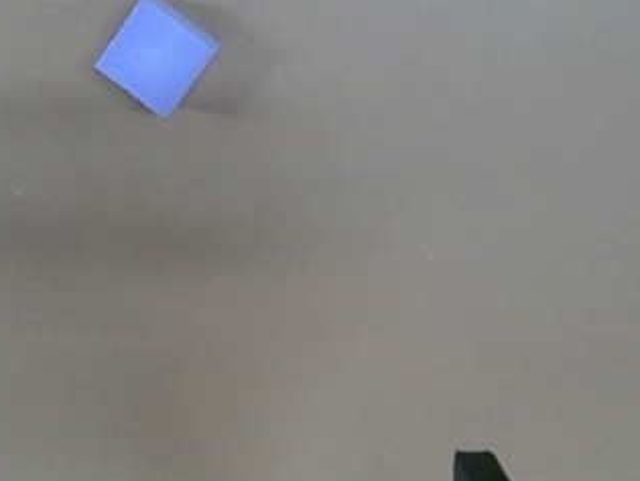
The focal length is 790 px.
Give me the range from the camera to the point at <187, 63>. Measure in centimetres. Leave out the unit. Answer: 52.4
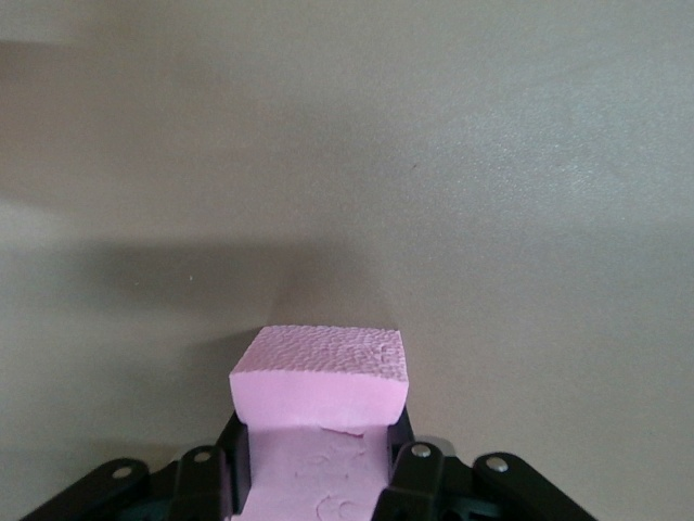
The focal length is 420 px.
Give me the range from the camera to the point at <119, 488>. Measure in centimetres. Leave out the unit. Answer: 10.0
